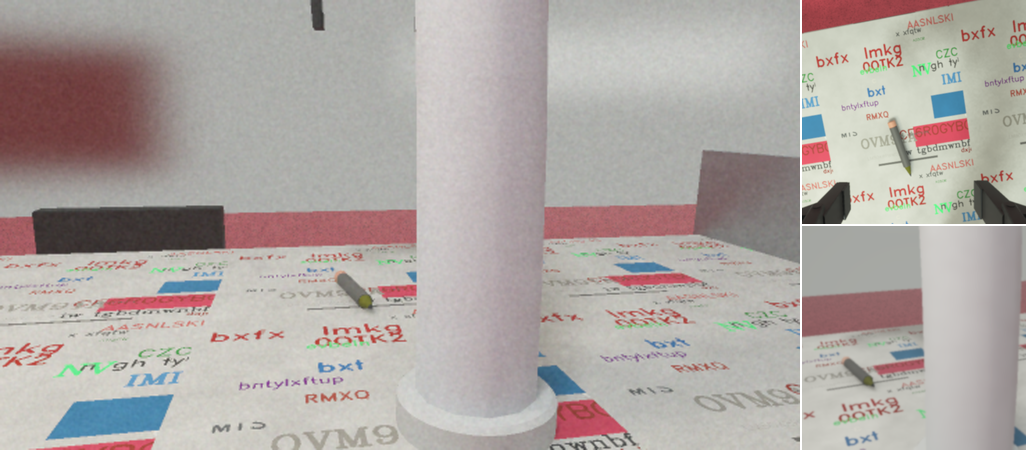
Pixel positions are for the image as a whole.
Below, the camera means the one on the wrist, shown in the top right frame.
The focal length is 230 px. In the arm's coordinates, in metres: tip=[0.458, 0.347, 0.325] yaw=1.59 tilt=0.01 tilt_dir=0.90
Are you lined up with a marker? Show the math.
Marker: pixel (900, 146)
Going straight down, the gripper lands at: (908, 132)
Error right in the image ≈ -0.015 m
Error up in the image ≈ -0.021 m
Image right, in the arm's axes = (cos(yaw), sin(yaw)) = (cos(1.59), sin(1.59)) = (-0.019, 1.000)
Image up, in the arm's axes = (-sin(yaw), cos(yaw)) = (-1.000, -0.019)
Move = error right × image right + error up × image up = -0.015 × (-0.019, 1.000) + (-0.021) × (-1.000, -0.019) = (0.021, -0.015) m
Target = tip + move = (0.458, 0.347) + (0.021, -0.015) = (0.479, 0.332) m
Distance to move = √(0.021² + (-0.015)²) = 0.026 m
Lined up (within 0.02 m)? 0.026 ≥ 0.02, so no
